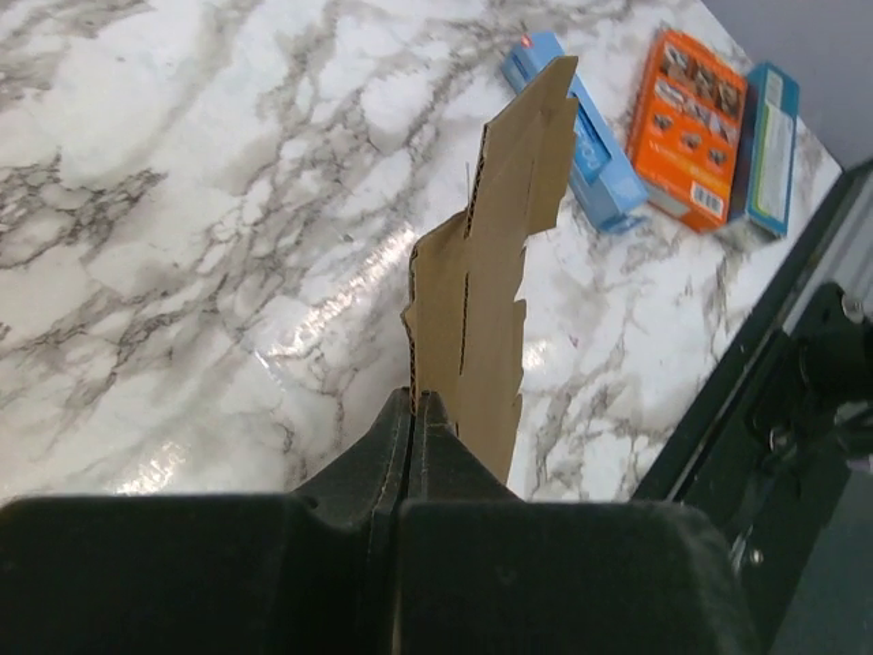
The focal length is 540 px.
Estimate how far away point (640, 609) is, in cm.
2.9
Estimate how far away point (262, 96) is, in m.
0.363
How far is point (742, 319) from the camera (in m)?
0.473
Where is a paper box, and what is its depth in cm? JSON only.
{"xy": [765, 164], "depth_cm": 47.3}
